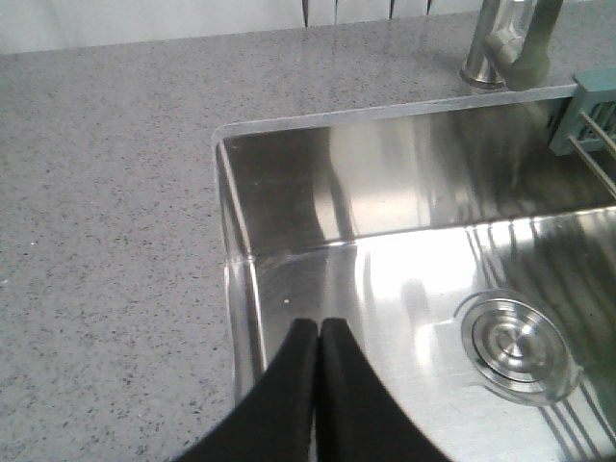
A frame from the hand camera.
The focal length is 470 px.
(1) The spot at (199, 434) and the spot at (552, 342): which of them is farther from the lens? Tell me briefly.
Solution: the spot at (552, 342)
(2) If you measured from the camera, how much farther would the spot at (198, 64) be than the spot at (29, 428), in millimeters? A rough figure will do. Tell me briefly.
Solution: About 250 millimeters.
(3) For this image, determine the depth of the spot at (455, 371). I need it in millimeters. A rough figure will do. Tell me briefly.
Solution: Maybe 491 millimeters.
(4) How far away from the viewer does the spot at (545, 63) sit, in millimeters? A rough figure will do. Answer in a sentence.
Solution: It's 429 millimeters away.
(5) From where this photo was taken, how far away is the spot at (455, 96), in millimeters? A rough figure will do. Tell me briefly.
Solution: Looks like 489 millimeters.
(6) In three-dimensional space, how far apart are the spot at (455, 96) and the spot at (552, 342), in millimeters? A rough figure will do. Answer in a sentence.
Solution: It's about 283 millimeters.
